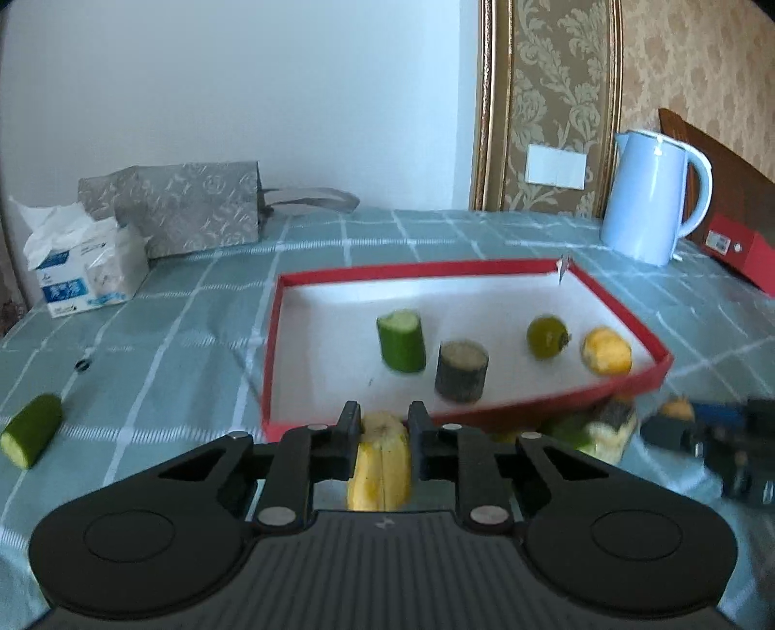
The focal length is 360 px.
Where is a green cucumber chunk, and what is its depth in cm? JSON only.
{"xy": [402, 340], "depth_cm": 25.2}
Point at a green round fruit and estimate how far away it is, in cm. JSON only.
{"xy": [548, 337], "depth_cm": 27.2}
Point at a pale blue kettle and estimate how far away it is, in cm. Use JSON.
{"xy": [649, 196], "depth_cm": 47.0}
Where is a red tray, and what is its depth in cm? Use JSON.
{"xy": [523, 412], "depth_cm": 20.3}
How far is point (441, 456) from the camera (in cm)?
9.6
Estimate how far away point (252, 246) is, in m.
0.47
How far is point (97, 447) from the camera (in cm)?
18.4
